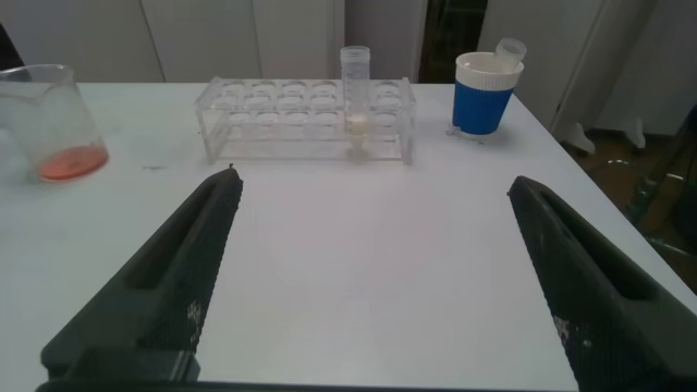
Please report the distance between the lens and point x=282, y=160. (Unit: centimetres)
41.8 centimetres
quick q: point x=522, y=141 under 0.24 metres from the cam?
No
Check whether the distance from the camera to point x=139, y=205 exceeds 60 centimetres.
No
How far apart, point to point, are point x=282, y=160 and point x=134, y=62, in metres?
1.254 metres
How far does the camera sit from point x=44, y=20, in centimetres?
112.8 centimetres
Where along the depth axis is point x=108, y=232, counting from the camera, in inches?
12.9 inches
